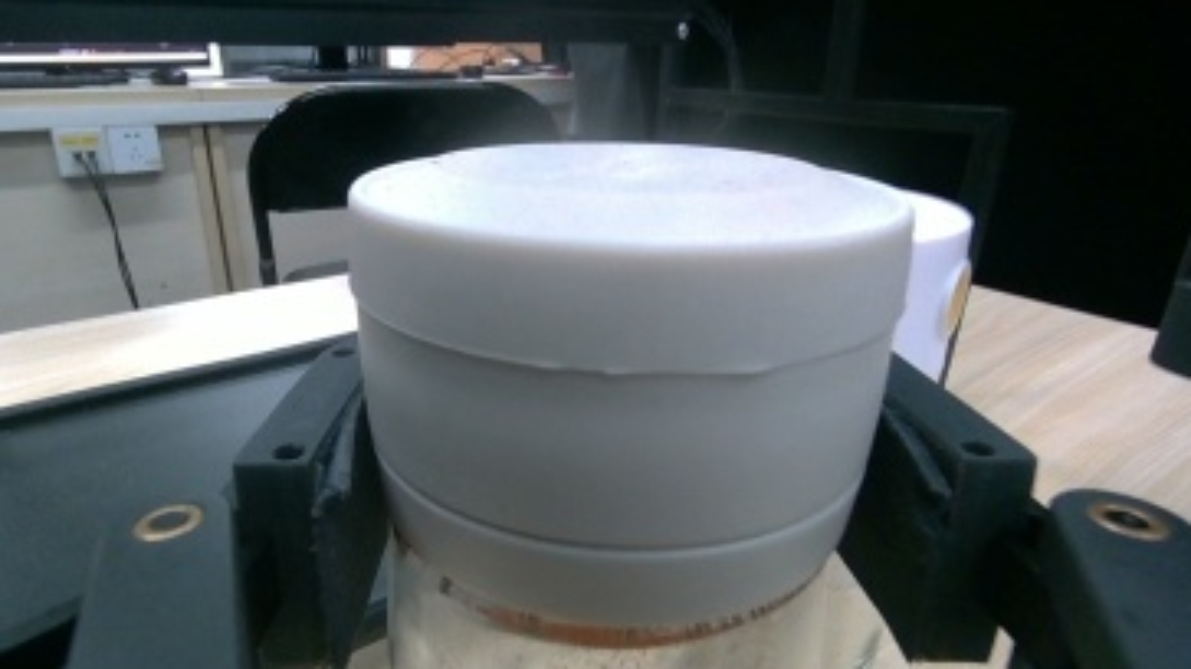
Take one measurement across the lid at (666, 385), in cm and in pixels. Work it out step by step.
Actual size ≈ 5.1 cm
Edges: (365, 385), (880, 385)
Size in the image = 880 - 365 = 515 px
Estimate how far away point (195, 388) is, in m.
0.339
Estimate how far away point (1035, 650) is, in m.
0.066
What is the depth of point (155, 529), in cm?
6.8
